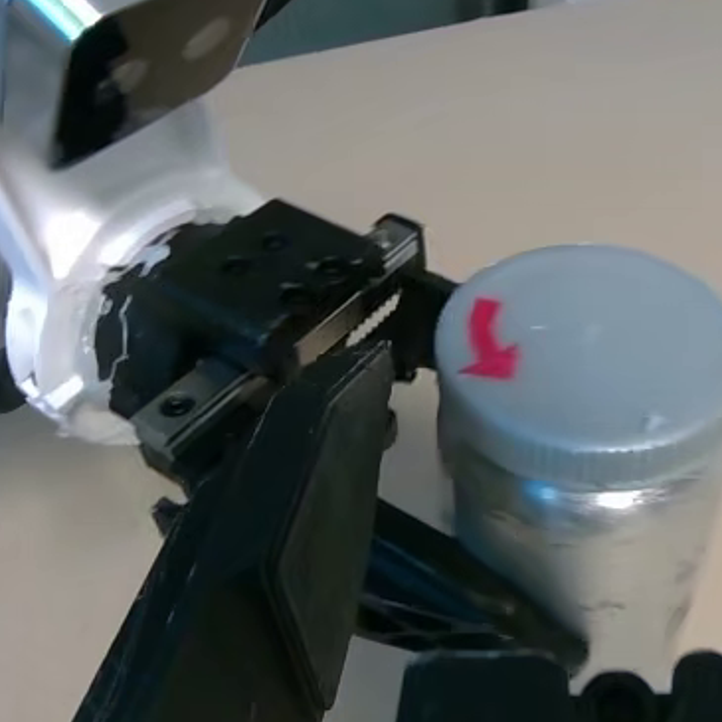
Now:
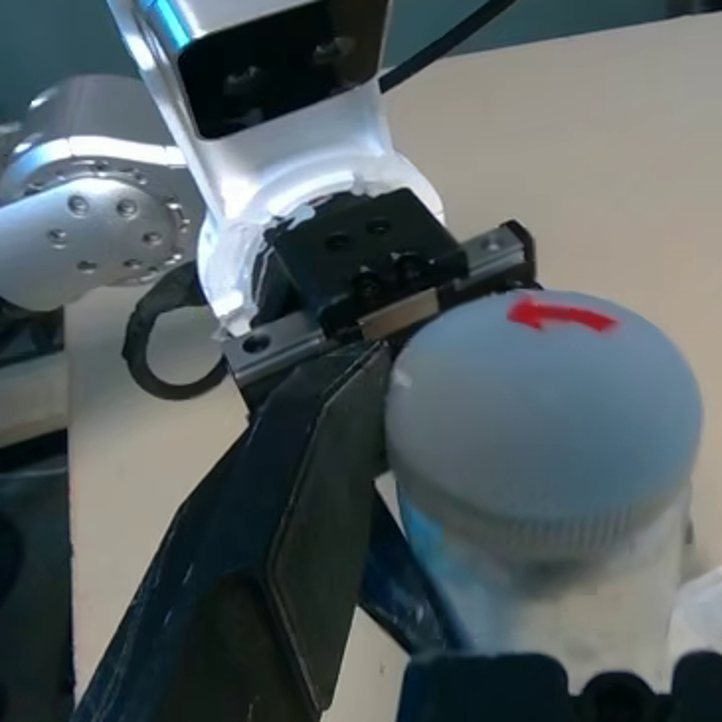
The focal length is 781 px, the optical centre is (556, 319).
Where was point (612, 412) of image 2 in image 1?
moved
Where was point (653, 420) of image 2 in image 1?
moved
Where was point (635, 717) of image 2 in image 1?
on the gripper
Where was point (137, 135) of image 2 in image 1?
out of view
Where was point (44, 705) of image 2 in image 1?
out of view
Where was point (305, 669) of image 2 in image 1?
on the gripper
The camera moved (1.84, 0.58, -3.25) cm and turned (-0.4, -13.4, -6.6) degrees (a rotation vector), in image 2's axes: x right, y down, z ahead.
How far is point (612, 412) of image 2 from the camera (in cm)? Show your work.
Same point in image 1: it moved, so can't triangulate
Depth by eye: about 12.8 cm
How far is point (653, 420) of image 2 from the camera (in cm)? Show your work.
Same point in image 1: it moved, so can't triangulate
Depth by eye: about 12.8 cm
